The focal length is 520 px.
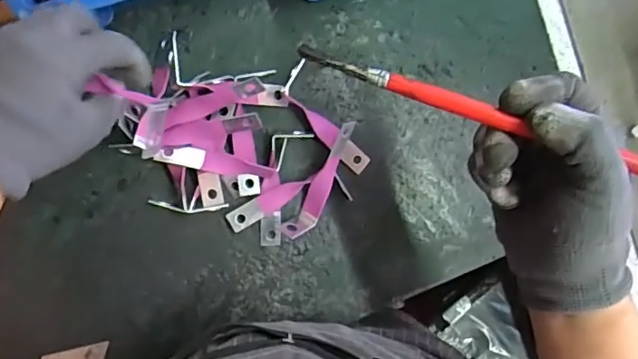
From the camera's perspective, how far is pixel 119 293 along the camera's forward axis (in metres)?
0.47

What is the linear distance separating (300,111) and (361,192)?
9.4cm

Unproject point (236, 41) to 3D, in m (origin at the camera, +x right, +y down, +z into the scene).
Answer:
(-0.072, -0.121, 0.458)

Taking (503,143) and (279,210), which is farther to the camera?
(279,210)

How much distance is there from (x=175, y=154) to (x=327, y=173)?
130 mm

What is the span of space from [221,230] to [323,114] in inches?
5.47

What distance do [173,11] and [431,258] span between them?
0.33 metres

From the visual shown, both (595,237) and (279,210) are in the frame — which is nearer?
(595,237)

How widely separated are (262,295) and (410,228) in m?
0.15

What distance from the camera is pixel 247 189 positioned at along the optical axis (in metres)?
0.46

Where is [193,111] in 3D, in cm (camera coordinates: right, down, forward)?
(-10.5, -5.7, 44.0)

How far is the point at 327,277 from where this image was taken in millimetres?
493

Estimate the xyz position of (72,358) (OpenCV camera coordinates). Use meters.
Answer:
(-0.218, 0.158, 0.464)

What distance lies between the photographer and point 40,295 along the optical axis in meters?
0.46

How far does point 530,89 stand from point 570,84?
2.6cm

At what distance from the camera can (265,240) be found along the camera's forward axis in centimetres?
47.9

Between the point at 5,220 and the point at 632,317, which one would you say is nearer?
the point at 632,317

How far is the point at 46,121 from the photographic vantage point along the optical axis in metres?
0.32

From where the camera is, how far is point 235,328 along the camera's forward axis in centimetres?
39.5

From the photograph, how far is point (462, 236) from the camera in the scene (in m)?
0.51

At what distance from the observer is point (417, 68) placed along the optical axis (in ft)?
1.60

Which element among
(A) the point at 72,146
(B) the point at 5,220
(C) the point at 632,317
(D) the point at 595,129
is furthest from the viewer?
(B) the point at 5,220

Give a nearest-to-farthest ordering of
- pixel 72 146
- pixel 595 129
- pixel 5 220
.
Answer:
pixel 595 129 → pixel 72 146 → pixel 5 220
